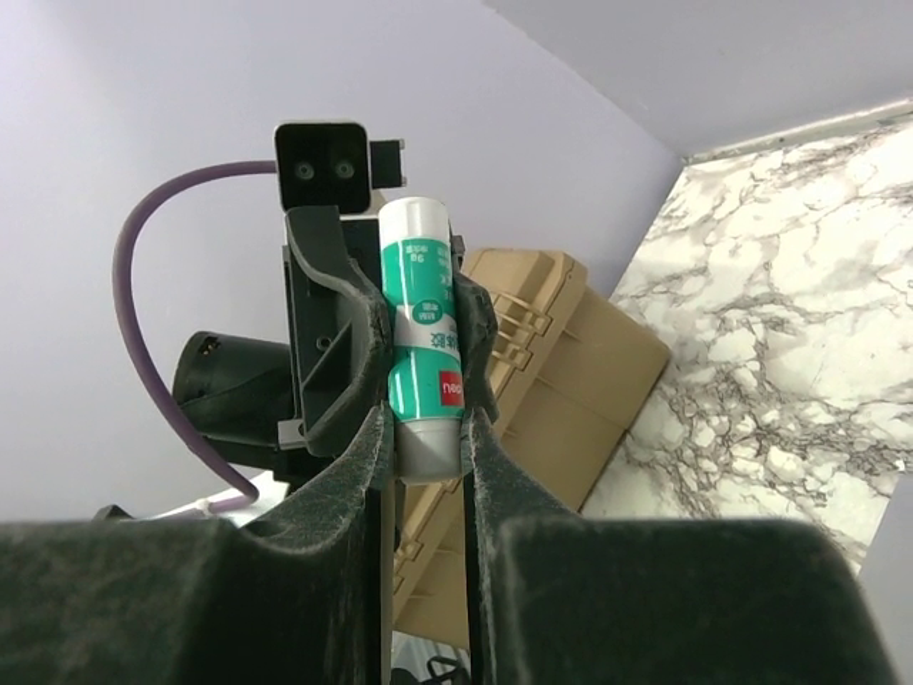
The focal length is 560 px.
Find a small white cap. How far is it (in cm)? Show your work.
Position in the image: (425, 441)
Endpoints: (427, 420), (427, 483)
Size in the image = 483 - 420 = 63 px
Actual size ≈ 1.5 cm
Depth = focal length * actual size / size in the image = 560 * 1.5 / 63 = 13.3 cm
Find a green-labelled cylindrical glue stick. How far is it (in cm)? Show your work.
Position in the image: (417, 267)
Endpoints: (414, 197), (432, 482)
Size in the image = sqrt((432 - 414)^2 + (482 - 197)^2) = 286 px
Actual size ≈ 7.5 cm
Depth = focal length * actual size / size in the image = 560 * 7.5 / 286 = 14.7 cm
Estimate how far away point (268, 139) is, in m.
0.711
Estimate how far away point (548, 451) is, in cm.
60.3
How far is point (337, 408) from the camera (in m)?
0.163
